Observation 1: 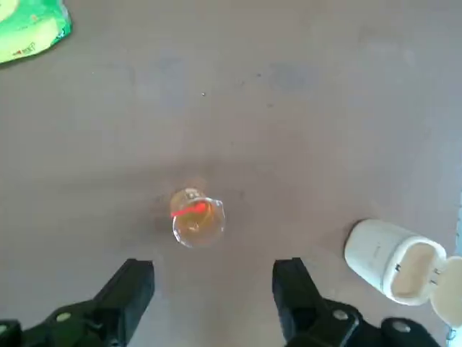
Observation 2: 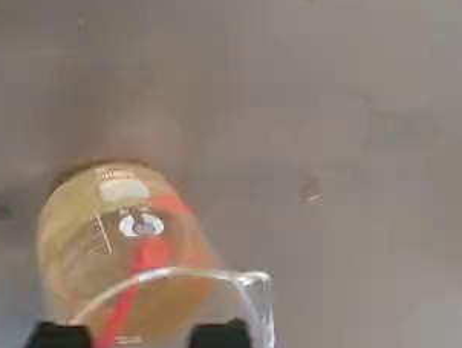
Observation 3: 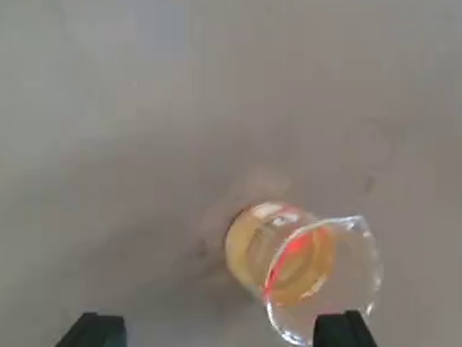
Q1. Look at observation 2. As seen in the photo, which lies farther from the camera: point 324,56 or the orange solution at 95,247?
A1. Point 324,56

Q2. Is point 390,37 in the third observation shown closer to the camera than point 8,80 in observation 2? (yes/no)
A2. No

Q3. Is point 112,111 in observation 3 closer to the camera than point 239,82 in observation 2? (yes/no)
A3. No

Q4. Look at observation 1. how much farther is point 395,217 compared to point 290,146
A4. Around 0.114 m

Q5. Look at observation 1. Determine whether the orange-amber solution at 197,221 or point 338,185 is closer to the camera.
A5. The orange-amber solution at 197,221

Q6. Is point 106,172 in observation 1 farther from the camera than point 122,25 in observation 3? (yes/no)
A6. Yes

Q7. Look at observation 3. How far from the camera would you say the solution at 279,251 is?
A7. Around 0.255 m

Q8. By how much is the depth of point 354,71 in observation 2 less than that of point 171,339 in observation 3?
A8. 0.058 m

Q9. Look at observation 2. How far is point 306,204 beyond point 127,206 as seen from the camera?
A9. Around 0.085 m

